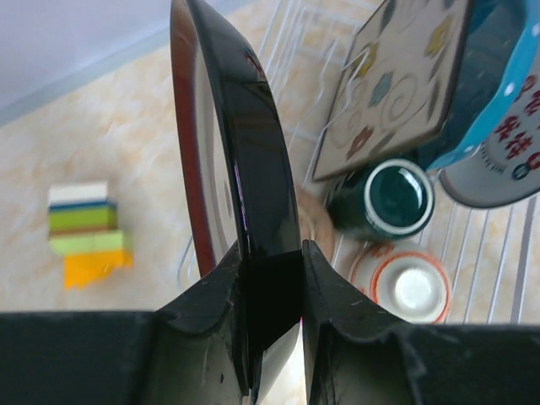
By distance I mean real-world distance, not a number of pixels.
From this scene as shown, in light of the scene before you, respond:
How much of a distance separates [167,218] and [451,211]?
1.160ft

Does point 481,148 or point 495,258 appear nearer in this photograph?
point 481,148

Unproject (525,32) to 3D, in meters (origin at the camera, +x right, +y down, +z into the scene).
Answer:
(0.193, -0.128, 0.268)

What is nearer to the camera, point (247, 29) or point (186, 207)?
point (186, 207)

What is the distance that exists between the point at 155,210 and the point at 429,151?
12.28 inches

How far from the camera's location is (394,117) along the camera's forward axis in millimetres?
304

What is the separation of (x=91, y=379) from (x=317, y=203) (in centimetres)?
34.8

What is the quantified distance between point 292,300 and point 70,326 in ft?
0.294

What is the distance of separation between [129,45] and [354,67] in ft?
0.972

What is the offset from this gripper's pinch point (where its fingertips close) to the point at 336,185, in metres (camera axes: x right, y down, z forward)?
(0.072, -0.039, 0.260)

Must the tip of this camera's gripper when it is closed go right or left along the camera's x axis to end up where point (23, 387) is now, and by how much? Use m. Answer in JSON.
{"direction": "left", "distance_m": 0.023}

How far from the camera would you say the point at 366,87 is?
0.388 metres

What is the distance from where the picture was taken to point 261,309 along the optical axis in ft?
0.358

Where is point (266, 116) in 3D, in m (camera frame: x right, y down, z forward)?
(-0.001, -0.027, 0.117)

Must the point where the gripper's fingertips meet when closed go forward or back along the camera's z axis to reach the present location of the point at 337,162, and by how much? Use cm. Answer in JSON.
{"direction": "forward", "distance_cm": 22.0}

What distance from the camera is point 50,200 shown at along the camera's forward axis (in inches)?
16.12

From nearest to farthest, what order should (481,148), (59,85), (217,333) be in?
(217,333), (481,148), (59,85)

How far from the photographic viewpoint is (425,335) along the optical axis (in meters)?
0.035

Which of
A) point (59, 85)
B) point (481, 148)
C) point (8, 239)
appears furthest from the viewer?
point (59, 85)

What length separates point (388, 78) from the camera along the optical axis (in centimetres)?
34.6

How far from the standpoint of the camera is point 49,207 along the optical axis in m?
0.408

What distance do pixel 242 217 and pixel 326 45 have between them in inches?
17.82

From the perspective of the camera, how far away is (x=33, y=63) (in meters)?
0.438

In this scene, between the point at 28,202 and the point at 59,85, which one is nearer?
the point at 28,202

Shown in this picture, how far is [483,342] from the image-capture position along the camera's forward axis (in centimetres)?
3.2

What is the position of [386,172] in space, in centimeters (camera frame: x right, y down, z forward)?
(11.0, -2.8, 34.3)

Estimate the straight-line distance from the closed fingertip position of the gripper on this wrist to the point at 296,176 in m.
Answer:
0.312
